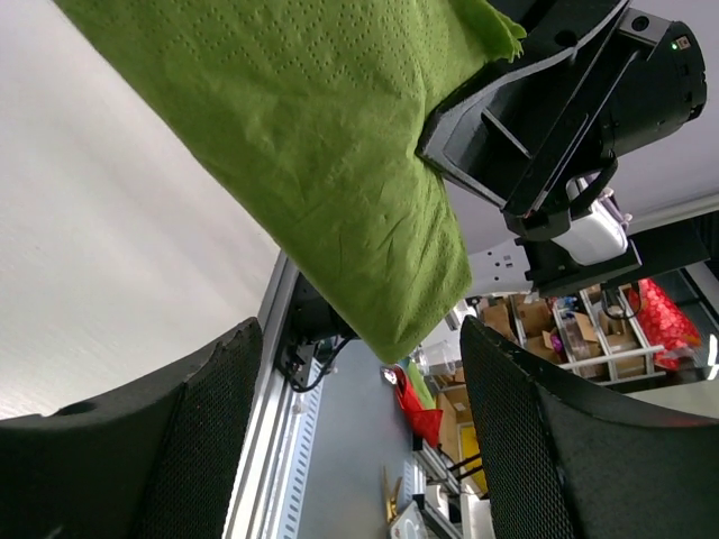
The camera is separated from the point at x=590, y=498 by 65 mm.
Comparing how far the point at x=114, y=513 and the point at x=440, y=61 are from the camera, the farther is the point at x=440, y=61.
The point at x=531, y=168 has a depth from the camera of 182 mm.
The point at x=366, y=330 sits 145 mm from the camera.
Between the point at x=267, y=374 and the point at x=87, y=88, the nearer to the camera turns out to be the point at x=87, y=88.
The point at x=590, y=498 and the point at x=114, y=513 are 72 mm apart.
